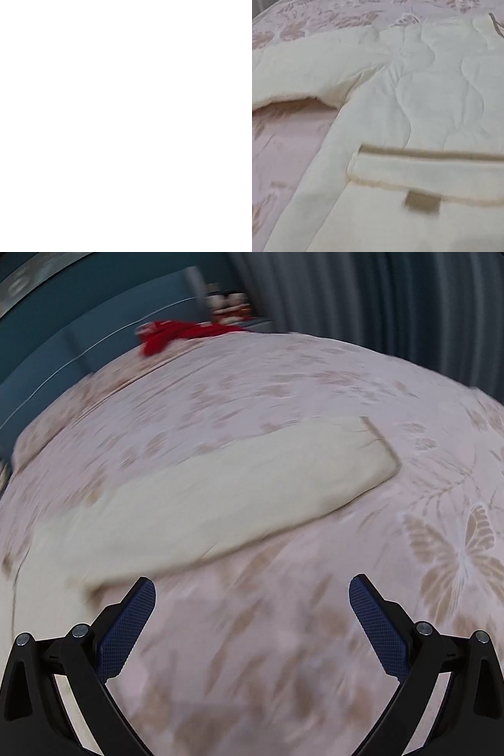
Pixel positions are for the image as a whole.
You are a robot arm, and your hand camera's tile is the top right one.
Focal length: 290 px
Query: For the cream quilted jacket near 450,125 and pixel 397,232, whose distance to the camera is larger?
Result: The cream quilted jacket near 450,125
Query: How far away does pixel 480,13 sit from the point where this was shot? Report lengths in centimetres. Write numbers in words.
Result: Fifty-eight centimetres
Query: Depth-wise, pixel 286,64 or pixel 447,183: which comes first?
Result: Pixel 447,183
